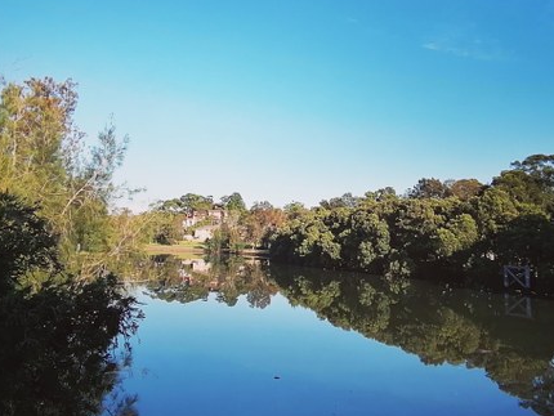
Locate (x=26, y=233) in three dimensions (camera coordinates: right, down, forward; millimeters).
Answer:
(-3256, 325, 7507)

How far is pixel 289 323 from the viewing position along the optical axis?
88.8 feet

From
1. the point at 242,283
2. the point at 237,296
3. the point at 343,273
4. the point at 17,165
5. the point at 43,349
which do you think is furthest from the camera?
the point at 343,273

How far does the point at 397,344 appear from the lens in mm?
22146

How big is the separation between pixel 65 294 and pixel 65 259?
11.3 metres

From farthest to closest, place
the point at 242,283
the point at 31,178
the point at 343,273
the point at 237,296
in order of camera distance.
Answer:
the point at 343,273
the point at 242,283
the point at 237,296
the point at 31,178

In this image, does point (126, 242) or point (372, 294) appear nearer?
point (126, 242)

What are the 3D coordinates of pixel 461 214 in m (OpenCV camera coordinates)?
(13.92, 0.46, 42.30)

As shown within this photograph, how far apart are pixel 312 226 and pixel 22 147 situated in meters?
41.1

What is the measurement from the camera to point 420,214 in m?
46.1

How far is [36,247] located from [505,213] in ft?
122

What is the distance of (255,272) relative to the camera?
177 feet

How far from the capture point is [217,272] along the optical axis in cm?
5307

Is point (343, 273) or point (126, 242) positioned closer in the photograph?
point (126, 242)

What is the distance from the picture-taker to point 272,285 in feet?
143

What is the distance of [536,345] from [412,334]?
15.8ft

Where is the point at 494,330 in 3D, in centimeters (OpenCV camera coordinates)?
(938, 526, 2455)

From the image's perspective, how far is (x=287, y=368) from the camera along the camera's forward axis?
59.8 ft

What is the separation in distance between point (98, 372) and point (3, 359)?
381 centimetres

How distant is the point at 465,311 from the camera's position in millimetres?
30009

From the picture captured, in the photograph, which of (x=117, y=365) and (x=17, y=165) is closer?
(x=117, y=365)

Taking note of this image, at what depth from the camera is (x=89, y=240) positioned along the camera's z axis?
74.7ft

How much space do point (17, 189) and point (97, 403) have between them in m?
5.08
